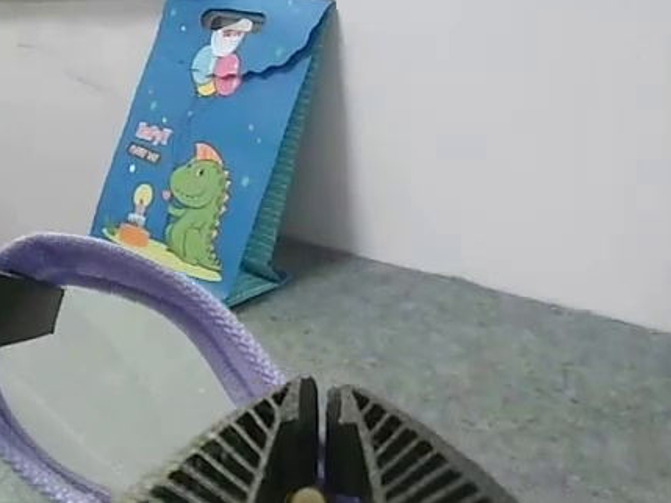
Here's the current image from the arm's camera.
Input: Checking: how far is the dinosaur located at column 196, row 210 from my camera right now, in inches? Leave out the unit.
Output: 23.4
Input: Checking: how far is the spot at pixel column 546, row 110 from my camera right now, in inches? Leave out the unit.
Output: 19.1
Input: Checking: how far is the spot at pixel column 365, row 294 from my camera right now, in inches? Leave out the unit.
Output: 22.4
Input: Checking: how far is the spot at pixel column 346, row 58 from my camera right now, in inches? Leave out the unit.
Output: 22.8
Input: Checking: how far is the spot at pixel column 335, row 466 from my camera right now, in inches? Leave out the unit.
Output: 4.5
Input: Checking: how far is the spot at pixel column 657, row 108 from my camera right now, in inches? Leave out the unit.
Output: 17.2
